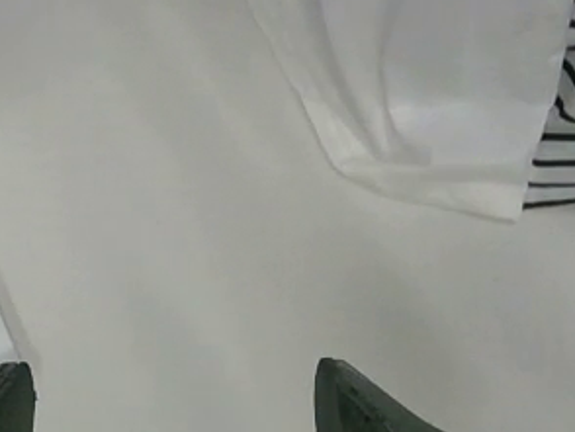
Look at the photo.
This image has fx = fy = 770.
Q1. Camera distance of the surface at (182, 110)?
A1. Close to 21.7 in.

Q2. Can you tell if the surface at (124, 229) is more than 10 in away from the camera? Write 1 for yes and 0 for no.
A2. 1

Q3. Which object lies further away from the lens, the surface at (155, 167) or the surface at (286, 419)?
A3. The surface at (155, 167), I'd say.

